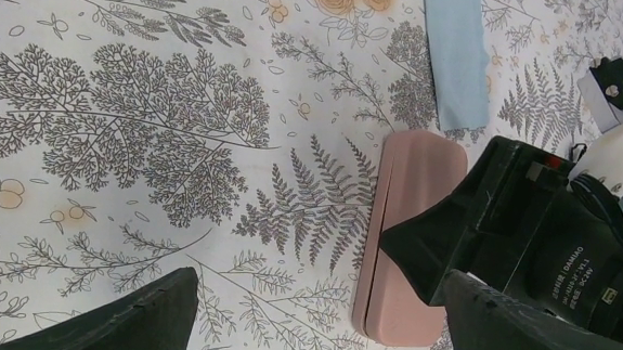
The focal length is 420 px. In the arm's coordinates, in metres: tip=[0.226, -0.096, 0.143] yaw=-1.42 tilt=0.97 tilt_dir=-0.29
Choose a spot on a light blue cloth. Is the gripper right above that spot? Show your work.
Light blue cloth: pixel (456, 46)
Going straight down, the gripper lands at: (204, 247)
Offset right in the picture ≈ 0.219 m
Offset up in the picture ≈ 0.173 m
Picture right, in the arm's axes = (cos(yaw), sin(yaw)) = (cos(-1.42), sin(-1.42)) = (0.150, -0.989)
Picture up, in the arm's axes = (-sin(yaw), cos(yaw)) = (0.989, 0.150)
Move = offset right × picture right + offset up × picture up = 0.219 × (0.150, -0.989) + 0.173 × (0.989, 0.150) = (0.204, -0.191) m
Target = tip + move = (0.226, -0.096) + (0.204, -0.191) = (0.430, -0.287) m
Distance to move = √(0.204² + (-0.191)²) = 0.279 m
Lined up (within 0.02 m)? 0.279 ≥ 0.02, so no
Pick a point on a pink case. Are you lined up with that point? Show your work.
Pink case: pixel (413, 188)
Going straight down, the gripper lands at: (204, 247)
Offset right in the picture ≈ 0.143 m
Offset up in the picture ≈ 0.043 m
Picture right, in the arm's axes = (cos(yaw), sin(yaw)) = (cos(-1.42), sin(-1.42)) = (0.150, -0.989)
Picture up, in the arm's axes = (-sin(yaw), cos(yaw)) = (0.989, 0.150)
Move = offset right × picture right + offset up × picture up = 0.143 × (0.150, -0.989) + 0.043 × (0.989, 0.150) = (0.064, -0.135) m
Target = tip + move = (0.226, -0.096) + (0.064, -0.135) = (0.290, -0.231) m
Distance to move = √(0.064² + (-0.135)²) = 0.149 m
Lined up (within 0.02 m)? 0.149 ≥ 0.02, so no
